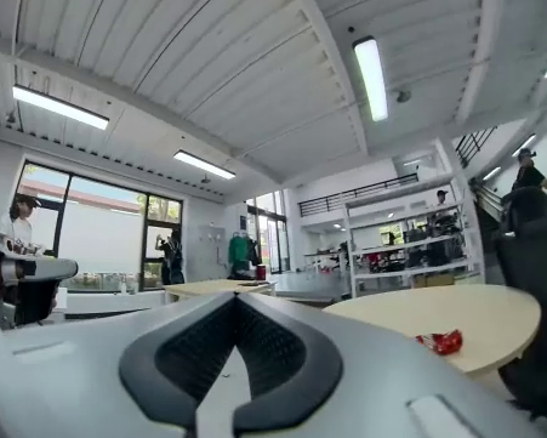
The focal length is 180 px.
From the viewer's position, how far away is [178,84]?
1.489 m

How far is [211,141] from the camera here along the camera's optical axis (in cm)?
241.4

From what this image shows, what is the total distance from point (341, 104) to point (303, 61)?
0.903 m

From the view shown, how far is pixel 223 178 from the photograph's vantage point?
4.036 metres

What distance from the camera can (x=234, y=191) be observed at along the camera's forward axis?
4.834 m

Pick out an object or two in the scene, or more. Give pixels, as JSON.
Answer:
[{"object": "can", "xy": [440, 342]}]

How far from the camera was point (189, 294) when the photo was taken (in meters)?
1.597

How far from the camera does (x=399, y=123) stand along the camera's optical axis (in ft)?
8.557

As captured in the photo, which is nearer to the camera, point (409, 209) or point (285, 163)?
point (285, 163)

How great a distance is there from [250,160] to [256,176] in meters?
1.044

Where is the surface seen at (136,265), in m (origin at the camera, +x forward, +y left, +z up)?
(3.030, 2.722, -1.001)

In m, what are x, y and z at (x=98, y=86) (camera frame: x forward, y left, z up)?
(1.028, 1.681, 1.315)

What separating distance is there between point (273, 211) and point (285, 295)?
3276mm

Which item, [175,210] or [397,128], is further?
[175,210]

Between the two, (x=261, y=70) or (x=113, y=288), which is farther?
(x=113, y=288)

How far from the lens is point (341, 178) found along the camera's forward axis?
7286mm

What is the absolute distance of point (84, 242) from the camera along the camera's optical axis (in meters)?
2.186

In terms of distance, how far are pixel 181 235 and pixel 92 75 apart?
3590 millimetres
